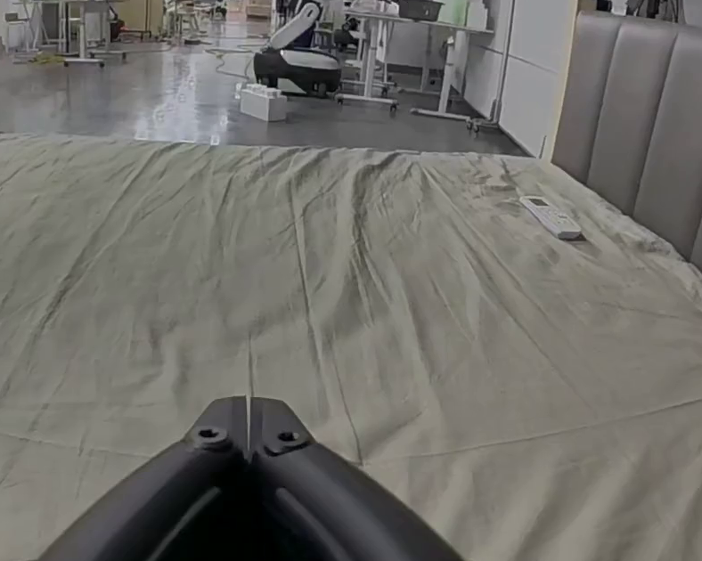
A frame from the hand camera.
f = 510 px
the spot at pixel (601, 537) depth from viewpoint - 31.5 centimetres.
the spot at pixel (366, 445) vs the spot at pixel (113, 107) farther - The spot at pixel (113, 107).
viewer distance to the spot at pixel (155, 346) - 42.6 centimetres.
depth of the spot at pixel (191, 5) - 594.2 centimetres.
